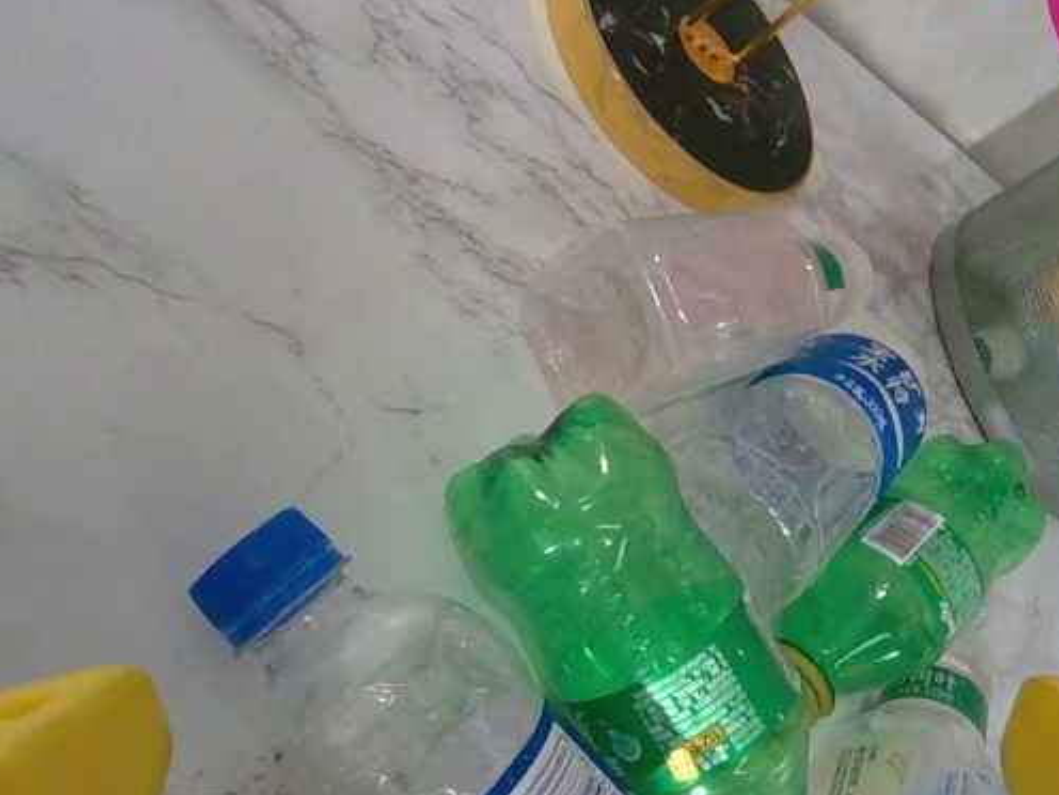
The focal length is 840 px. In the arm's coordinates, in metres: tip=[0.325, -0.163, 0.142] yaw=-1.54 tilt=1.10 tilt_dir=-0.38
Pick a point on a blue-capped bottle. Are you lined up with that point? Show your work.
Blue-capped bottle: pixel (788, 469)
Where the gripper would land if lowered straight down: (225, 774)
Gap right in the image ≈ 0.136 m
Gap up in the image ≈ 0.095 m
Image right, in the arm's axes = (cos(yaw), sin(yaw)) = (cos(-1.54), sin(-1.54)) = (0.031, -1.000)
Image up, in the arm's axes = (-sin(yaw), cos(yaw)) = (1.000, 0.031)
Move = gap right × image right + gap up × image up = 0.136 × (0.031, -1.000) + 0.095 × (1.000, 0.031) = (0.099, -0.133) m
New position = tip + move = (0.325, -0.163) + (0.099, -0.133) = (0.424, -0.296) m
Length of the move = √(0.099² + (-0.133)²) = 0.166 m
Lined up (within 0.02 m)? 0.166 ≥ 0.02, so no
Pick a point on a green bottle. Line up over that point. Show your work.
Green bottle: pixel (575, 533)
Where the gripper would land if lowered straight down: (225, 774)
Gap right in the image ≈ 0.062 m
Gap up in the image ≈ 0.059 m
Image right, in the arm's axes = (cos(yaw), sin(yaw)) = (cos(-1.54), sin(-1.54)) = (0.031, -1.000)
Image up, in the arm's axes = (-sin(yaw), cos(yaw)) = (1.000, 0.031)
Move = gap right × image right + gap up × image up = 0.062 × (0.031, -1.000) + 0.059 × (1.000, 0.031) = (0.061, -0.060) m
New position = tip + move = (0.325, -0.163) + (0.061, -0.060) = (0.386, -0.223) m
Length of the move = √(0.061² + (-0.060)²) = 0.086 m
Already lined up (within 0.02 m)? 0.086 ≥ 0.02, so no
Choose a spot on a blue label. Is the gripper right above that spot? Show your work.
Blue label: pixel (861, 364)
Where the gripper would land if lowered straight down: (225, 774)
Gap right in the image ≈ 0.180 m
Gap up in the image ≈ 0.148 m
Image right, in the arm's axes = (cos(yaw), sin(yaw)) = (cos(-1.54), sin(-1.54)) = (0.031, -1.000)
Image up, in the arm's axes = (-sin(yaw), cos(yaw)) = (1.000, 0.031)
Move = gap right × image right + gap up × image up = 0.180 × (0.031, -1.000) + 0.148 × (1.000, 0.031) = (0.154, -0.175) m
New position = tip + move = (0.325, -0.163) + (0.154, -0.175) = (0.479, -0.338) m
Length of the move = √(0.154² + (-0.175)²) = 0.233 m
Lined up (within 0.02 m)? 0.233 ≥ 0.02, so no
